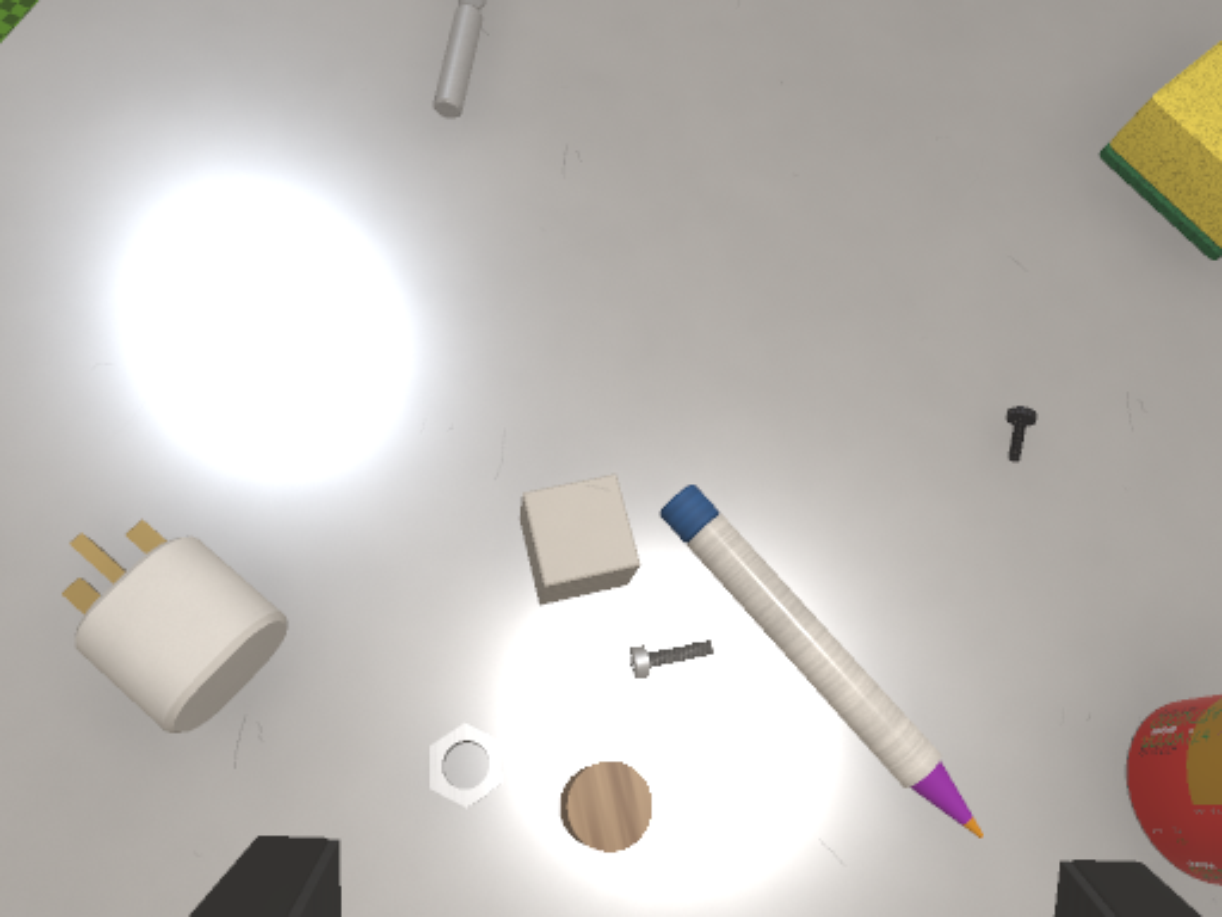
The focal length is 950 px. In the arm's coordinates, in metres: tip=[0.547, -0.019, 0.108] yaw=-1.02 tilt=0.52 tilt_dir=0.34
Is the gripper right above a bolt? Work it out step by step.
Bolt: pixel (667, 657)
Where the gripper would land: (598, 849)
Gap right in the image: about 0.021 m
Gap up in the image: about 0.052 m
Image right, in the arm's axes = (cos(yaw), sin(yaw)) = (cos(-1.02), sin(-1.02)) = (0.523, -0.852)
Image up, in the arm's axes = (-sin(yaw), cos(yaw)) = (0.852, 0.523)
Move = gap right * image right + gap up * image up = 0.021 * (0.523, -0.852) + 0.052 * (0.852, 0.523) = (0.055, 0.009) m
New position = tip + move = (0.547, -0.019) + (0.055, 0.009) = (0.602, -0.010) m
Length of the move = sqrt(0.055^2 + 0.009^2) = 0.056 m
Lined up (within 0.02 m)? 0.056 >= 0.02, so no
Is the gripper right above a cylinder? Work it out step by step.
Cylinder: pixel (607, 805)
Where the gripper would land: (598, 849)
Gap right in the image: about 0.002 m
Gap up in the image: about 0.011 m
Image right, in the arm's axes = (cos(yaw), sin(yaw)) = (cos(-1.02), sin(-1.02)) = (0.523, -0.852)
Image up, in the arm's axes = (-sin(yaw), cos(yaw)) = (0.852, 0.523)
Move = gap right * image right + gap up * image up = 0.002 * (0.523, -0.852) + 0.011 * (0.852, 0.523) = (0.010, 0.004) m
New position = tip + move = (0.547, -0.019) + (0.010, 0.004) = (0.557, -0.015) m
Length of the move = sqrt(0.010^2 + 0.004^2) = 0.011 m
Lined up (within 0.02 m)? 0.011 < 0.02, so yes
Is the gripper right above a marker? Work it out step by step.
Marker: pixel (815, 653)
Where the gripper would land: (598, 849)
Gap right in the image: about 0.064 m
Gap up in the image: about 0.054 m
Image right, in the arm's axes = (cos(yaw), sin(yaw)) = (cos(-1.02), sin(-1.02)) = (0.523, -0.852)
Image up, in the arm's axes = (-sin(yaw), cos(yaw)) = (0.852, 0.523)
Move = gap right * image right + gap up * image up = 0.064 * (0.523, -0.852) + 0.054 * (0.852, 0.523) = (0.079, -0.026) m
New position = tip + move = (0.547, -0.019) + (0.079, -0.026) = (0.626, -0.045) m
Length of the move = sqrt(0.079^2 + (-0.026)^2) = 0.083 m
Lined up (within 0.02 m)? 0.083 >= 0.02, so no
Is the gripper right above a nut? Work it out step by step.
Nut: pixel (447, 748)
Where the gripper would land: (598, 849)
Gap right in the image: about -0.040 m
Gap up in the image: about 0.025 m
Image right, in the arm's axes = (cos(yaw), sin(yaw)) = (cos(-1.02), sin(-1.02)) = (0.523, -0.852)
Image up, in the arm's axes = (-sin(yaw), cos(yaw)) = (0.852, 0.523)
Move = gap right * image right + gap up * image up = -0.040 * (0.523, -0.852) + 0.025 * (0.852, 0.523) = (0.000, 0.047) m
New position = tip + move = (0.547, -0.019) + (0.000, 0.047) = (0.547, 0.028) m
Length of the move = sqrt(0.000^2 + 0.047^2) = 0.047 m
Lined up (within 0.02 m)? 0.047 >= 0.02, so no
